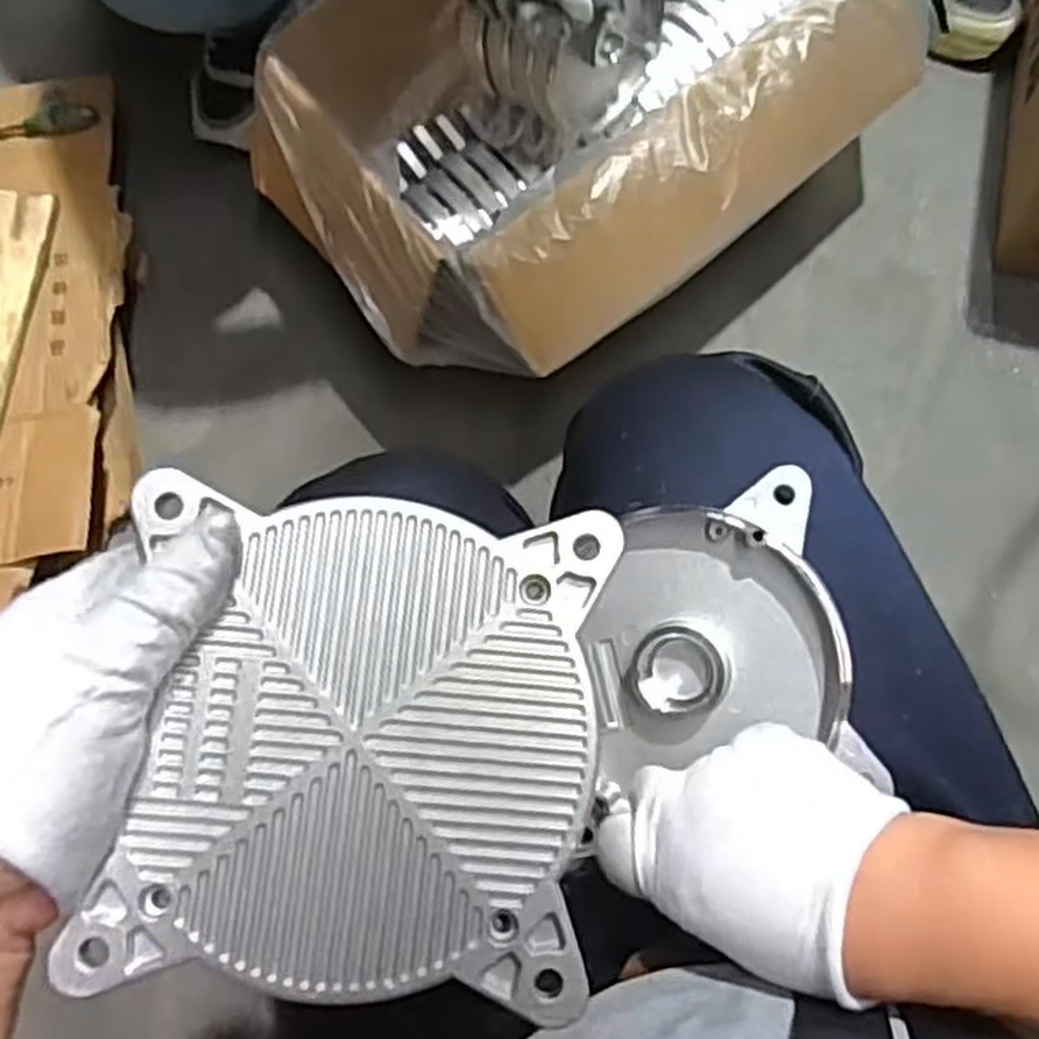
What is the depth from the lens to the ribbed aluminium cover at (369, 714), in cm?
27.5
